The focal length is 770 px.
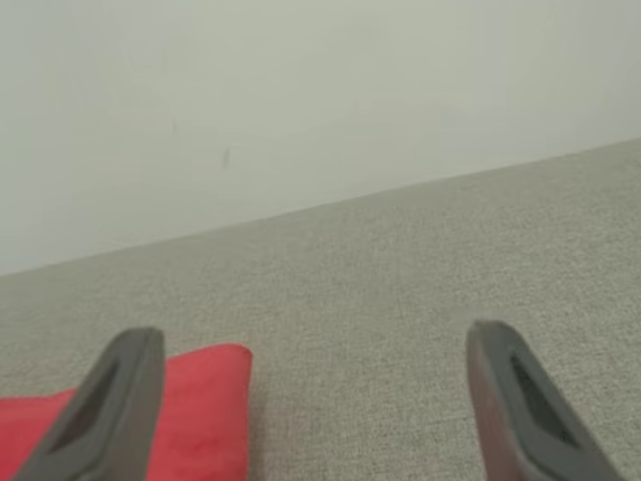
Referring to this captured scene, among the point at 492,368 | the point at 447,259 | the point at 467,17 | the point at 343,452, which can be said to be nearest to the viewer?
the point at 492,368

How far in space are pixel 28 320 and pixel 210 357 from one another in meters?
0.18

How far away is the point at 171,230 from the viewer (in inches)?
26.53

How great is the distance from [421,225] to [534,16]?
0.27 metres

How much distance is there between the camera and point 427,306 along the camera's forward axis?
0.32 metres

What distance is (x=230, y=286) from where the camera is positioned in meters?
0.39

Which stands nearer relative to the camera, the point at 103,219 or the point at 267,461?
the point at 267,461

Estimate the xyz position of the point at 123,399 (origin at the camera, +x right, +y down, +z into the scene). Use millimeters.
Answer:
(-24, 20, 95)

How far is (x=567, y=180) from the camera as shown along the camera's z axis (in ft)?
1.38

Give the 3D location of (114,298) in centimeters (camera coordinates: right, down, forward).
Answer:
(-10.9, 3.2, 41.1)

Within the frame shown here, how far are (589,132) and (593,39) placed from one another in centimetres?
7.1

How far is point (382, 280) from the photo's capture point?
35.5cm

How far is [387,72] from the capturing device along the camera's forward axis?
0.61m

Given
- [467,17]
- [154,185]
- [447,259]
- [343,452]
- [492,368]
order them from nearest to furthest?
[492,368] < [343,452] < [447,259] < [467,17] < [154,185]

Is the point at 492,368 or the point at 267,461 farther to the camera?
the point at 267,461

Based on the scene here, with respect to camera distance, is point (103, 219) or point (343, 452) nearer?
point (343, 452)

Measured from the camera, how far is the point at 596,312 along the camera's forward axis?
0.29 metres

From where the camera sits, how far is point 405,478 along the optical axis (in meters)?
0.23

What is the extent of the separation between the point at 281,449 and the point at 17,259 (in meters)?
0.51

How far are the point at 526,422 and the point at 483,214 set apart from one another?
1.051 ft

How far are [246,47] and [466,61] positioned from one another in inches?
6.73

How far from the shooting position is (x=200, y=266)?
42.5cm

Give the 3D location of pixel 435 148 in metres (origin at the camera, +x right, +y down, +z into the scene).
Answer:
(0.096, -0.075, 0.631)
